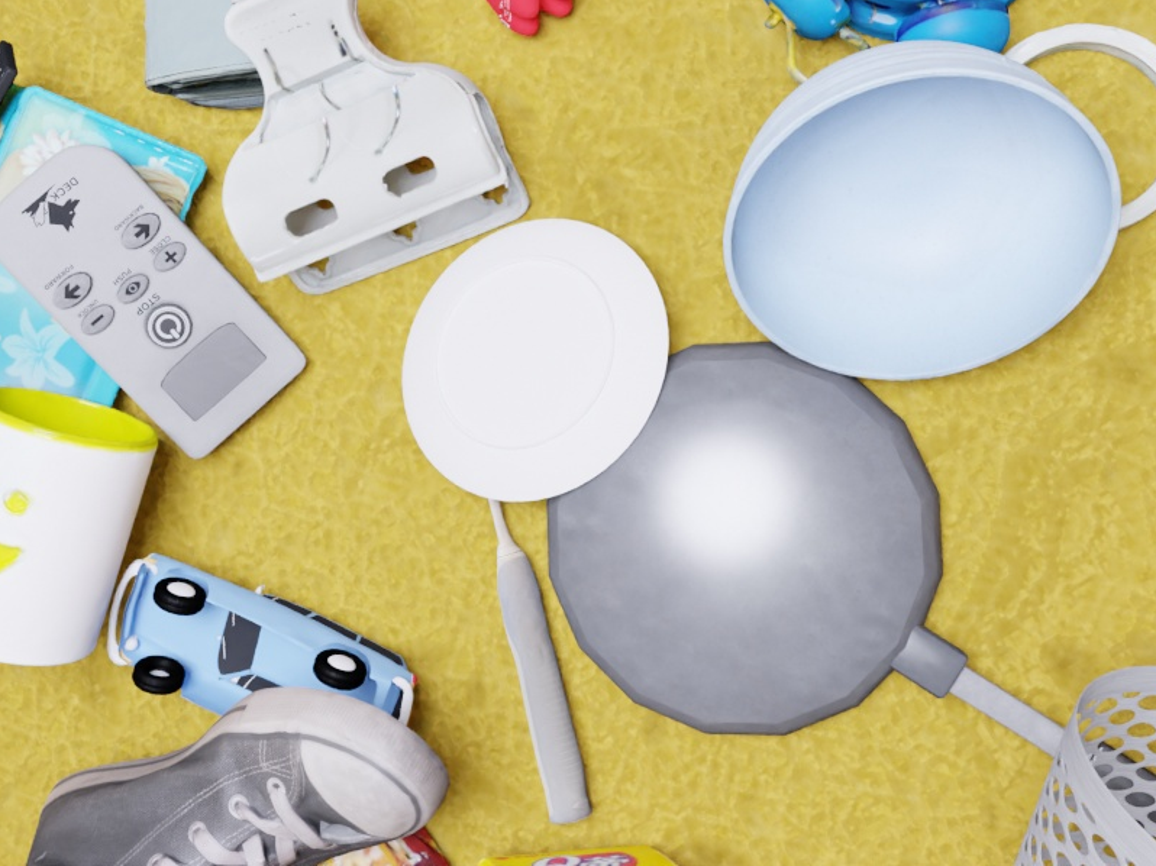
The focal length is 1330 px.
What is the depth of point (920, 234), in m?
0.51
